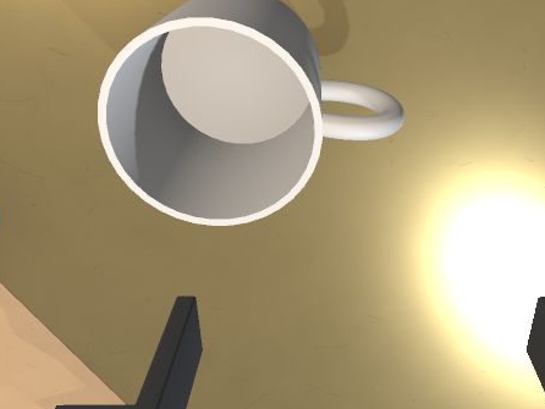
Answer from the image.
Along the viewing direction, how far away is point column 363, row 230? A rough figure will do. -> 12 inches
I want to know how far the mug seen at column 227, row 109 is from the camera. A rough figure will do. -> 11 inches
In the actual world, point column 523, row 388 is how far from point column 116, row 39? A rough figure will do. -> 14 inches
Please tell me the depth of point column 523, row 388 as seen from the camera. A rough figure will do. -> 15 inches
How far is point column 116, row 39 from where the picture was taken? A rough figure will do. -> 11 inches
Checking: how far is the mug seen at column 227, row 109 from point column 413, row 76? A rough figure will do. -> 4 inches
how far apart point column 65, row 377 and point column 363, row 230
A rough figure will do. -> 9 inches
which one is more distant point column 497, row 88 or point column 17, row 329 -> point column 17, row 329
